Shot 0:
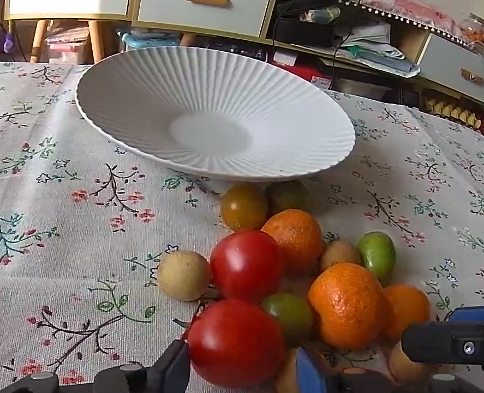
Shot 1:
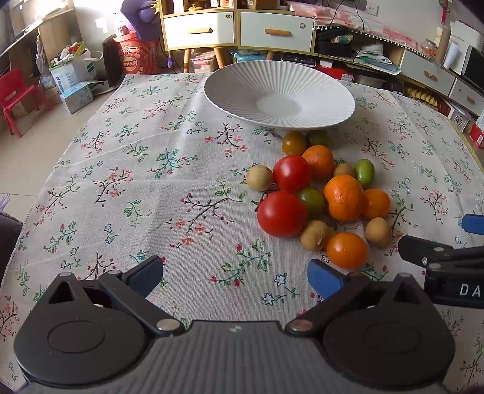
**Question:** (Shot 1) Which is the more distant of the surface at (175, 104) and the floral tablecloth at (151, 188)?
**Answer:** The surface at (175, 104).

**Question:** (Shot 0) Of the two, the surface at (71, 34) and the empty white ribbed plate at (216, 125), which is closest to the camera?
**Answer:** The empty white ribbed plate at (216, 125).

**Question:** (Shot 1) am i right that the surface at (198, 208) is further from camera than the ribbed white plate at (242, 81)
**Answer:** No.

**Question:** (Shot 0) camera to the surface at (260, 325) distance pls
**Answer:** 159 millimeters.

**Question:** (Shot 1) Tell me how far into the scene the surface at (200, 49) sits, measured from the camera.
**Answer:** 1012 millimeters.

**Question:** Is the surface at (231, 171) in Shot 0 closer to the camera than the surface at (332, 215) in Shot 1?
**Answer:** No.

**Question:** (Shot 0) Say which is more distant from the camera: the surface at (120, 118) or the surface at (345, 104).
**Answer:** The surface at (345, 104).

